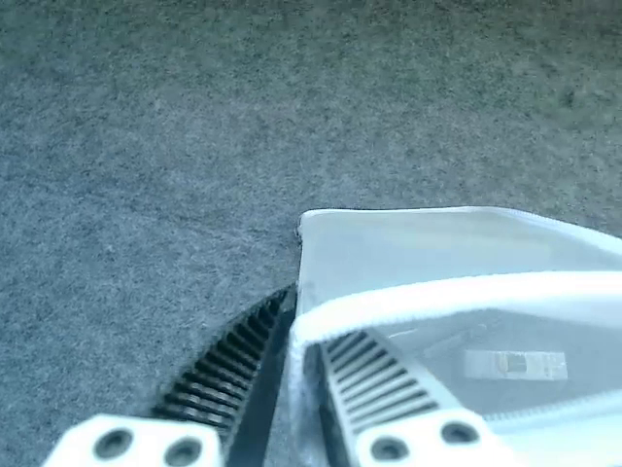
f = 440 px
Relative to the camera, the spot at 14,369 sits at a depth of 257 mm.
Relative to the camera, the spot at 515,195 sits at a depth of 296 mm.
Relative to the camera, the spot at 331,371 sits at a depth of 95 mm.
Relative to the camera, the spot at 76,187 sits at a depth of 290 mm.
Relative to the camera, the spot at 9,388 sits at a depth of 254 mm.
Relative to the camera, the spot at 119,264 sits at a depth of 277 mm.
